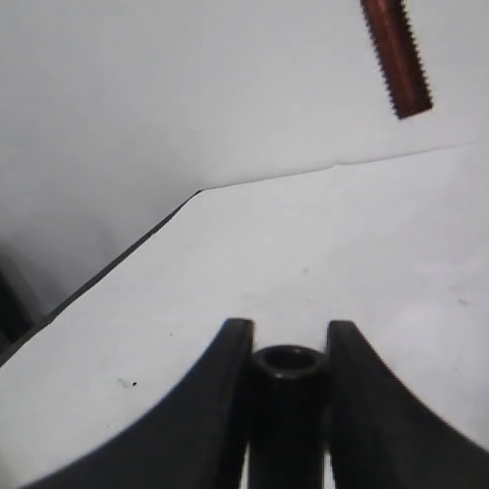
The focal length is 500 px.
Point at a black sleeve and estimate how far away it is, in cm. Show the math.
Position in the image: (288, 380)
Edge pixels: (251, 416), (324, 418)
Apparent span = sqrt((324 - 251)^2 + (418 - 416)^2) = 73 px
Physical span: about 1.5 cm
Depth = focal length * physical span / apparent span = 500 * 1.5 / 73 = 10.3 cm
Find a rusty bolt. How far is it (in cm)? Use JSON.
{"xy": [397, 56], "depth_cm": 11.4}
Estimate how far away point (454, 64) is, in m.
0.672
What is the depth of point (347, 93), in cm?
74.7
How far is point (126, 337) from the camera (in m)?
0.545
